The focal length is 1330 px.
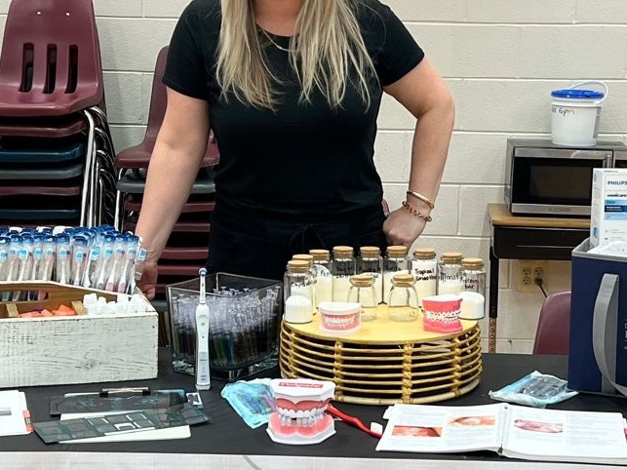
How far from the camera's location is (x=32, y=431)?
213cm

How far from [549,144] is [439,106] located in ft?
5.58

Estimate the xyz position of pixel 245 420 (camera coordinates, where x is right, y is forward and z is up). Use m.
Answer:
(-0.11, 2.17, -0.31)

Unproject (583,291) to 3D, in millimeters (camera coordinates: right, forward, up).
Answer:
(469, 2301, -97)

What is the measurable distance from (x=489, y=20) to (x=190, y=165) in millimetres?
2167

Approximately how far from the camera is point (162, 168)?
299 cm

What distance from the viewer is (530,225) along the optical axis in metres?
4.54

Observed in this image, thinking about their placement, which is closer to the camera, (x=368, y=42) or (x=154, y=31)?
(x=368, y=42)

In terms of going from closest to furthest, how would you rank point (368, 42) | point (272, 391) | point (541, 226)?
1. point (272, 391)
2. point (368, 42)
3. point (541, 226)

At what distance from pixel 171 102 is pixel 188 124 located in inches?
2.6

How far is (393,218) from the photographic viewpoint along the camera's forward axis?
3.05m

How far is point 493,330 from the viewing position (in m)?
4.67

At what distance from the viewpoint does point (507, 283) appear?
508 cm

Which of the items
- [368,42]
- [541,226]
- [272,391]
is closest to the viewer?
[272,391]

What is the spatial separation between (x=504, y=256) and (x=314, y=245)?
173cm

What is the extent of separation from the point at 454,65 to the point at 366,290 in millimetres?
2673

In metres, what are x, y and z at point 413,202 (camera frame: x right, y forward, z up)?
(0.23, 3.11, 0.08)

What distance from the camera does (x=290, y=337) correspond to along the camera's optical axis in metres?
2.32

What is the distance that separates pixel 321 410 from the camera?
2083 millimetres

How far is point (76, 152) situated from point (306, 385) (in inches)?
106

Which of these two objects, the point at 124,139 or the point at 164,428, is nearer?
the point at 164,428

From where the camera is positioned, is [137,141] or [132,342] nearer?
[132,342]

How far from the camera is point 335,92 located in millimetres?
2893
